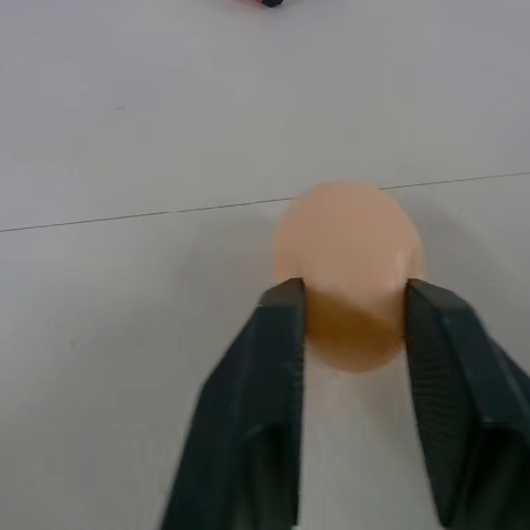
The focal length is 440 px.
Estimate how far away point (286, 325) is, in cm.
7.2
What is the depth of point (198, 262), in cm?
12.9
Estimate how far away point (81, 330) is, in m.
0.115
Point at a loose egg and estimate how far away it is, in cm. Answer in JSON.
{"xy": [349, 266], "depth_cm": 9.0}
